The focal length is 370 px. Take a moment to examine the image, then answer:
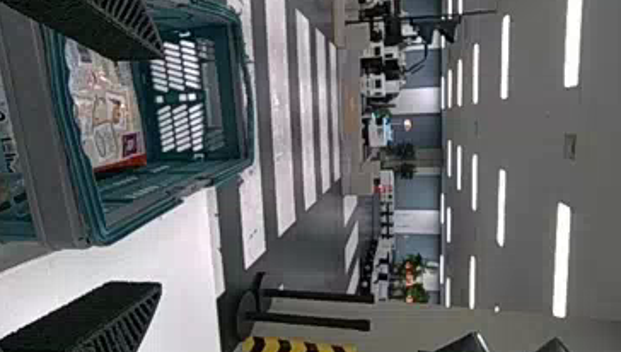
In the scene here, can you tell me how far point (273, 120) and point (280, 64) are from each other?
0.60m

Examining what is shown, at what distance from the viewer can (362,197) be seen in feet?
33.14

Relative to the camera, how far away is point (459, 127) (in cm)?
1018.4

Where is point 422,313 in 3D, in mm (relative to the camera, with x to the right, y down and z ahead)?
(872, 1075, 2915)

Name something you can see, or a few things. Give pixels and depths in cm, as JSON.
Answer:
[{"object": "bag", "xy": [108, 111], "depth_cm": 40.6}, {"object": "basket", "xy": [237, 94], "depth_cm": 50.7}]

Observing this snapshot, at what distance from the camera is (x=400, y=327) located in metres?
2.74

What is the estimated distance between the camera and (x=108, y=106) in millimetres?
406

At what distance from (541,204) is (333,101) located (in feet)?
10.55

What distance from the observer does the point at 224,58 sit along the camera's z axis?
502 millimetres

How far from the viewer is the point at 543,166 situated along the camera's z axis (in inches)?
169.79

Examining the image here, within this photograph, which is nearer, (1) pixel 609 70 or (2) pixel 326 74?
(1) pixel 609 70

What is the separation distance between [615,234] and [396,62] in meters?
7.30

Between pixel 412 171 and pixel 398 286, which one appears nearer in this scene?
pixel 398 286

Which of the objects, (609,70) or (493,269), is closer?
(609,70)

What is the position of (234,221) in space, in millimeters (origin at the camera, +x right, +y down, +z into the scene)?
(-516, 306, 2506)

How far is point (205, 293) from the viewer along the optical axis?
694 mm

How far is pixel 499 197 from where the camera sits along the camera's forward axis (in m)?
6.28

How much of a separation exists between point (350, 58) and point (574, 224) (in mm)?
4966
